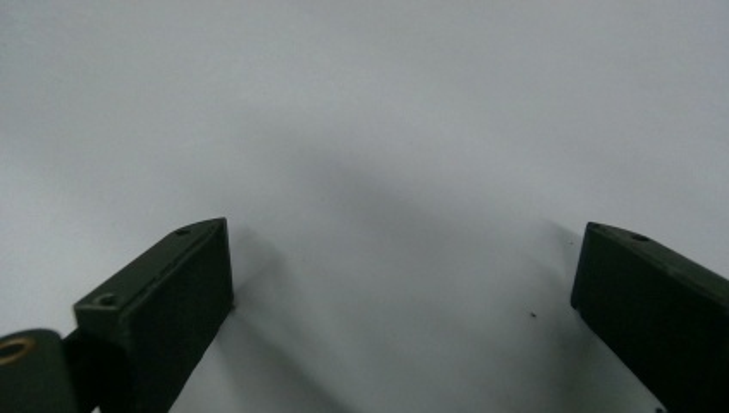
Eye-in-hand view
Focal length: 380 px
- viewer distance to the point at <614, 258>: 75mm
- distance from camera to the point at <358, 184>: 125mm
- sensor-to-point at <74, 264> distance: 116mm
